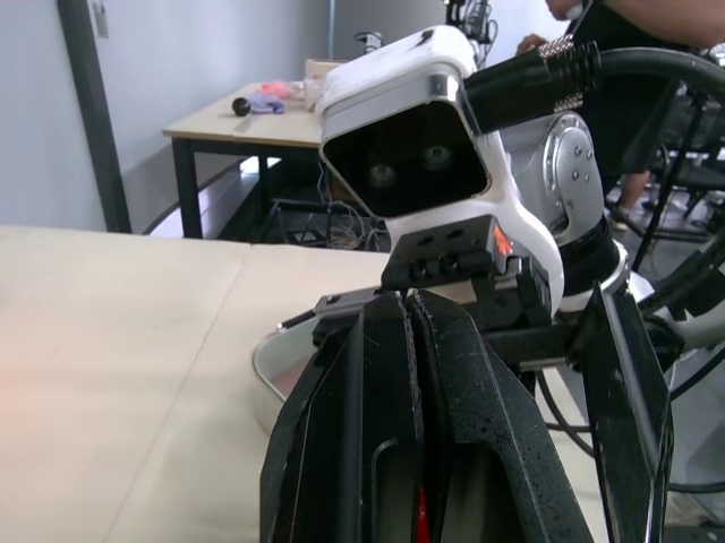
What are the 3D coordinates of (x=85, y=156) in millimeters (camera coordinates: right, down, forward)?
(-648, -276, 1016)

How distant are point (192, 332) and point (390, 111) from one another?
46.4 centimetres

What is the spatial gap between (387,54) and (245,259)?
0.591 metres

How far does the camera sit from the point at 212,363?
46.9 centimetres

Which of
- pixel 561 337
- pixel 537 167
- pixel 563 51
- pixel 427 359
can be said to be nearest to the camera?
pixel 427 359

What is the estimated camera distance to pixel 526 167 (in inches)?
8.46

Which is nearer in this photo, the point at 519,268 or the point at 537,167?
the point at 519,268

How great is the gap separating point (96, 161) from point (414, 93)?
3.762 ft

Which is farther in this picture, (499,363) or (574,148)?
(574,148)

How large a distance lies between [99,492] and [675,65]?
42.4cm

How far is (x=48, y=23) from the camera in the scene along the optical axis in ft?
2.914

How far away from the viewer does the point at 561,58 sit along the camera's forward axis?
0.341ft

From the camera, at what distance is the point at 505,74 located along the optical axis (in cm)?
10.8

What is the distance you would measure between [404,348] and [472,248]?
68mm

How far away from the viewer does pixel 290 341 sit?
1.231 feet

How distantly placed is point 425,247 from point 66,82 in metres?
1.118

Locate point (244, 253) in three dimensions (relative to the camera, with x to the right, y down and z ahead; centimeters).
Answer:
(-19.1, -3.4, 69.6)

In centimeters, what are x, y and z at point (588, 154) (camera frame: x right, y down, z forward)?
(11.6, -6.4, 23.2)

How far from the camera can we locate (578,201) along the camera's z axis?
23.8 centimetres

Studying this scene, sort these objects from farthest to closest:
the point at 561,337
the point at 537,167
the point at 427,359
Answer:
the point at 537,167
the point at 561,337
the point at 427,359

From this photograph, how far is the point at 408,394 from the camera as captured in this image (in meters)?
0.062

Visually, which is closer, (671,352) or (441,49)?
(441,49)

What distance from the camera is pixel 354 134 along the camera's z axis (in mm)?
120
